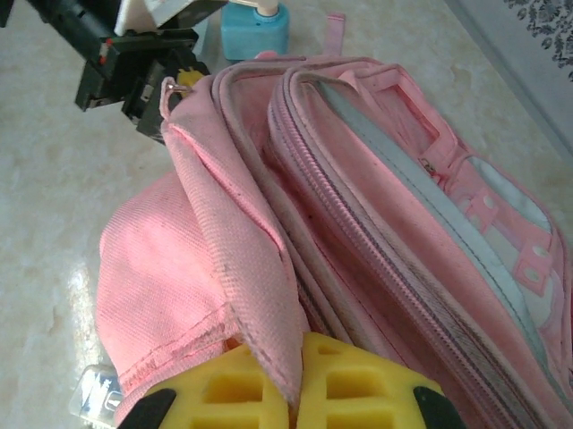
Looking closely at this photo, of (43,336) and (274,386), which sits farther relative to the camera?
(43,336)

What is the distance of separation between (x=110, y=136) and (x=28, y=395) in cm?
28.5

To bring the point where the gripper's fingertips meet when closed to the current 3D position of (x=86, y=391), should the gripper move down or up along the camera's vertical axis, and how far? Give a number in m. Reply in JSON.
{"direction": "down", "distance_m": 0.126}

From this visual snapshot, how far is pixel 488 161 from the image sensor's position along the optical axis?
1.402ft

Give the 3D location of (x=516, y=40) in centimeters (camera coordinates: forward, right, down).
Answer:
(51.7, 34.0, -26.0)

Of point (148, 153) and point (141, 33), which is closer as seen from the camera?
point (141, 33)

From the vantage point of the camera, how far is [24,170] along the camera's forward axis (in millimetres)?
405

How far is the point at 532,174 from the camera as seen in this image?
435mm

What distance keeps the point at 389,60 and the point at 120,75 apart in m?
0.386

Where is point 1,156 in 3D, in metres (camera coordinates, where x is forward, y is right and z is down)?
(0.411, -0.341, -0.069)

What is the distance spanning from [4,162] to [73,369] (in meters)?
0.261

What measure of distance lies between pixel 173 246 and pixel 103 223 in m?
0.326

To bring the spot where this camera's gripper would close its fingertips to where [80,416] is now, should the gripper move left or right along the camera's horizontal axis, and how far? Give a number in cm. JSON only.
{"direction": "left", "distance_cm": 18.6}

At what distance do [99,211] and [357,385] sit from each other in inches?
15.36

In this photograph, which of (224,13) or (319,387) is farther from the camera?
(224,13)

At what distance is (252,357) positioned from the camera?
0.075m

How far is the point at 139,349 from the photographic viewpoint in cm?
10.2

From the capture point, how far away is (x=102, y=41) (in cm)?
23.8

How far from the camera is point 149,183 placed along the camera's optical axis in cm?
40.4

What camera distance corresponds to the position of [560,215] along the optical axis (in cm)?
41.2

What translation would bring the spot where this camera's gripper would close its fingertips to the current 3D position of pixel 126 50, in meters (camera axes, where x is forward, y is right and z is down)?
(0.140, -0.110, -0.146)

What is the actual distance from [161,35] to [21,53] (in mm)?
369

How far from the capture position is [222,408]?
58 millimetres

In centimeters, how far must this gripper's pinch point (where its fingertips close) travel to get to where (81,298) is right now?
33.4

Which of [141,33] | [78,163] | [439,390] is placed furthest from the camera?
[78,163]

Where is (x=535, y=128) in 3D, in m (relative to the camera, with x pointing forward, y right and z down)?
(0.467, 0.334, -0.116)

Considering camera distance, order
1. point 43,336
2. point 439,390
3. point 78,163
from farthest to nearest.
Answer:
point 78,163 → point 43,336 → point 439,390
